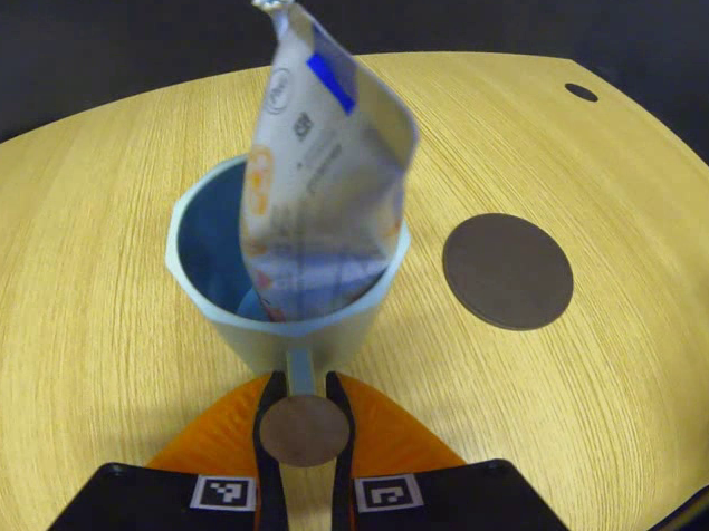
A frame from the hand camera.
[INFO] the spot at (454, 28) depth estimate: 41.2 centimeters
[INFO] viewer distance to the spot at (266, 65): 40.0 centimeters
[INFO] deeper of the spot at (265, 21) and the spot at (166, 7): The spot at (265, 21)
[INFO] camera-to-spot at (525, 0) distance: 35.8 centimeters
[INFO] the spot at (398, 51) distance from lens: 43.3 centimeters
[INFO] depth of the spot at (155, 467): 6.8 centimeters
